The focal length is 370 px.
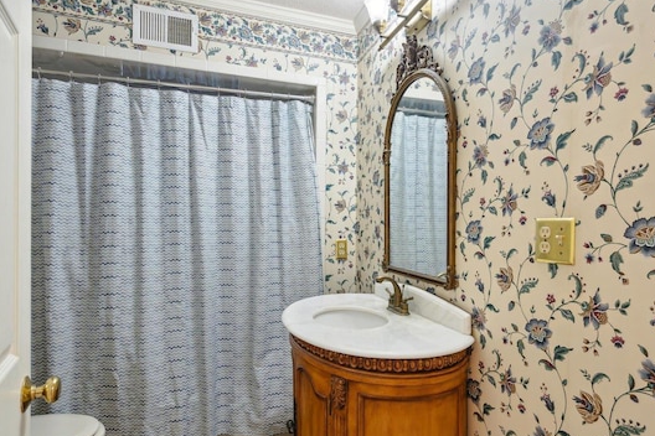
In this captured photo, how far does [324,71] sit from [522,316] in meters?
1.76

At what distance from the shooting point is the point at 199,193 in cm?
200

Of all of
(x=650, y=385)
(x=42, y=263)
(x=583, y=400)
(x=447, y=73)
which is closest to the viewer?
(x=650, y=385)

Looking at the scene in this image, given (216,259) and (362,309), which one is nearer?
(362,309)

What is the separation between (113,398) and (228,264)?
836mm

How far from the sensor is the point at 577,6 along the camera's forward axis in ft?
2.69

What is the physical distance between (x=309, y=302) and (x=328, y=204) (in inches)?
29.1

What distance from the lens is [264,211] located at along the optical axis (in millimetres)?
2093

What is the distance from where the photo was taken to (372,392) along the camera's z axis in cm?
102

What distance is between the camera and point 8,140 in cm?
65

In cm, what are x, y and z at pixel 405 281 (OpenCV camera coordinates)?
(35, 29, 164)

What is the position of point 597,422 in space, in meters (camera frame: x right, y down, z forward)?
(0.58, 0.44, 0.73)

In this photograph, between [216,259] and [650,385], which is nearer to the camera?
[650,385]

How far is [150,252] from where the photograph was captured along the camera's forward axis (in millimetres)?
1927

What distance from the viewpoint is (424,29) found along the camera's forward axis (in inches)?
58.3

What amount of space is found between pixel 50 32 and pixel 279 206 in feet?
4.37

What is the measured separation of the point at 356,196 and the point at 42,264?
5.27 feet

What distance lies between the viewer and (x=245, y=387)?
204 centimetres

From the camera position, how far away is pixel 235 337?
6.68 feet

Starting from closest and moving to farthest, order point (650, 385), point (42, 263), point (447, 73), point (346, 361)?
1. point (650, 385)
2. point (346, 361)
3. point (447, 73)
4. point (42, 263)

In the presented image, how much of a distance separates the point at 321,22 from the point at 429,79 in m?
1.02

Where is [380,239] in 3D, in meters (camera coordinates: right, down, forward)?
(0.28, 0.12, 1.91)

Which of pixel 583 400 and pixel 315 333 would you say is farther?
pixel 315 333
